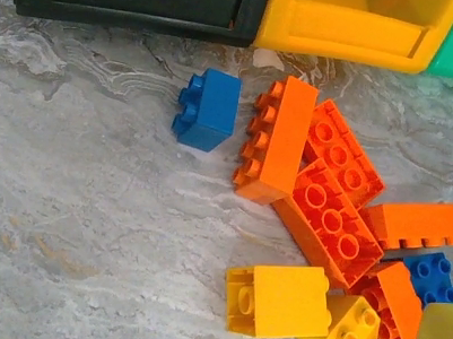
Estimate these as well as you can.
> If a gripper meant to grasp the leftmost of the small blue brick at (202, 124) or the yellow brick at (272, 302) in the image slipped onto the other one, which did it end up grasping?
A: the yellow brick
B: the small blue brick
A
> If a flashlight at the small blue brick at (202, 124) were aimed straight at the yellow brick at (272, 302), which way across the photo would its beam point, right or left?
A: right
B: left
A
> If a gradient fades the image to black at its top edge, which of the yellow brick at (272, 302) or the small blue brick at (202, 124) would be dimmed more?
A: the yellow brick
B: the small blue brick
B
